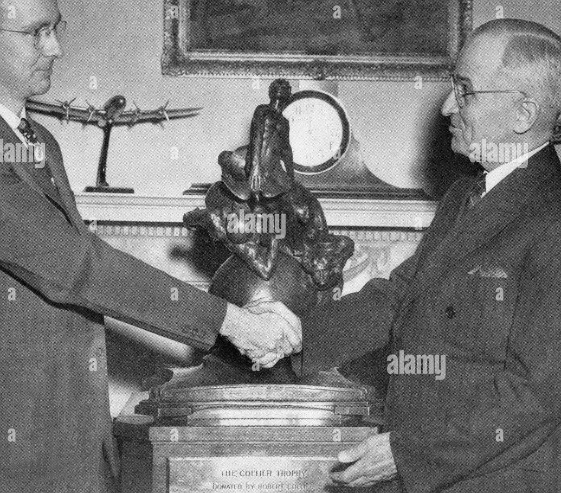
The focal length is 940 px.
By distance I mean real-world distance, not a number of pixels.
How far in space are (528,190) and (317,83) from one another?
1.85 m

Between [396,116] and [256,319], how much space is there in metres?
1.74

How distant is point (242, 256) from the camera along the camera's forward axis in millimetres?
2627

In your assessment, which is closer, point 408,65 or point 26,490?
point 26,490

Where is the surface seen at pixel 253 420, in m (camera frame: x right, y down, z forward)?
(-0.07, 0.45, 2.41)

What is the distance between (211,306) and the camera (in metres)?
2.34

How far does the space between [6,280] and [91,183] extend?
5.47 feet

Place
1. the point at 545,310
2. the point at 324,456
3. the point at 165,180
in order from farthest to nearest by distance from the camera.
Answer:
the point at 165,180 → the point at 324,456 → the point at 545,310

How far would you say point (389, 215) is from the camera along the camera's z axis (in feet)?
12.1

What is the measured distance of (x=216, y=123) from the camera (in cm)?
388

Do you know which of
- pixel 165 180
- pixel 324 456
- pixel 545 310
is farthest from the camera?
pixel 165 180

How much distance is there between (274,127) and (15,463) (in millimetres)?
1182

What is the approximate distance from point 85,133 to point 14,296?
1741 millimetres

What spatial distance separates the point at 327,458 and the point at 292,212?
29.8 inches

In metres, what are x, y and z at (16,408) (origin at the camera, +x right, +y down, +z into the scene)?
(-0.61, 0.38, 2.17)

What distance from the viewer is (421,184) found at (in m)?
3.94

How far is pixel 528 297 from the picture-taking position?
205cm

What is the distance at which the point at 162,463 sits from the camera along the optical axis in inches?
92.5

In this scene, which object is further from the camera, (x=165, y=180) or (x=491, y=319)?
(x=165, y=180)

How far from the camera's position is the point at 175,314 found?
2.30 meters

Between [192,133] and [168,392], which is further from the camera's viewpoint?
[192,133]

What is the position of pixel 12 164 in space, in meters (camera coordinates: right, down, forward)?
(-0.64, -0.19, 2.22)

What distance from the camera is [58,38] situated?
2.42 metres
